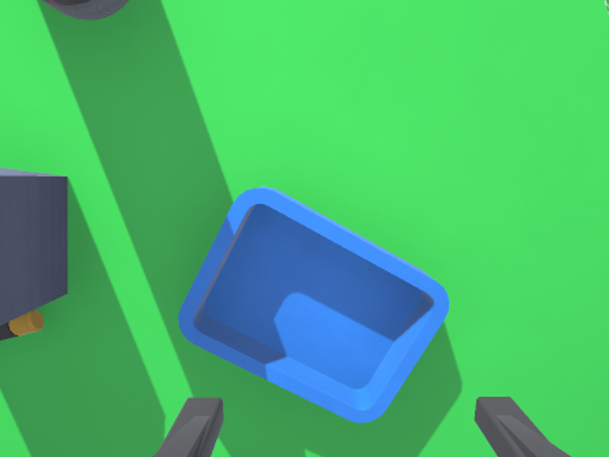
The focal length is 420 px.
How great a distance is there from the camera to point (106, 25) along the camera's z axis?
0.183m

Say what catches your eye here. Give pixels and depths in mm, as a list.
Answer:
- tray (311, 305): 192 mm

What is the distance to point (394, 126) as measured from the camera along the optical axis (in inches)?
7.32

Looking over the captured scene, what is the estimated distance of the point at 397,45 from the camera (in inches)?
7.19

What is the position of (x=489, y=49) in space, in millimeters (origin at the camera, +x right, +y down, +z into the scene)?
(77, -73, 182)

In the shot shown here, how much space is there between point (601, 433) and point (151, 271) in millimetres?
240

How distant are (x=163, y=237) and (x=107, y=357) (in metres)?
0.066

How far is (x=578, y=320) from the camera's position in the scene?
19.4 centimetres

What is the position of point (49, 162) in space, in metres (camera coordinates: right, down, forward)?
(-0.110, -0.027, 0.189)

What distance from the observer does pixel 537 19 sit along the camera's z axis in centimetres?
18.1

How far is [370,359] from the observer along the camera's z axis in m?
0.194

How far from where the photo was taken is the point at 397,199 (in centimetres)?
18.9

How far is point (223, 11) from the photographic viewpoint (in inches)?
7.17
